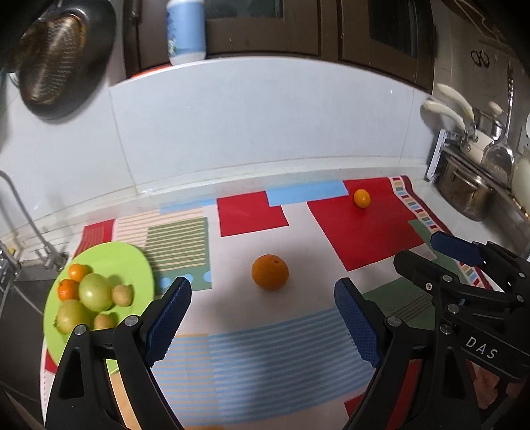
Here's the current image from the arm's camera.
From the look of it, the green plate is 23.4 cm from the camera.
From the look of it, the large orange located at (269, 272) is 21.2 cm from the camera.
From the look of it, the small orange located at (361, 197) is 32.6 cm from the camera.
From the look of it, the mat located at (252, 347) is 17.7 cm from the camera.
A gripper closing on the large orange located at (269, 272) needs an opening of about 4.3 cm.
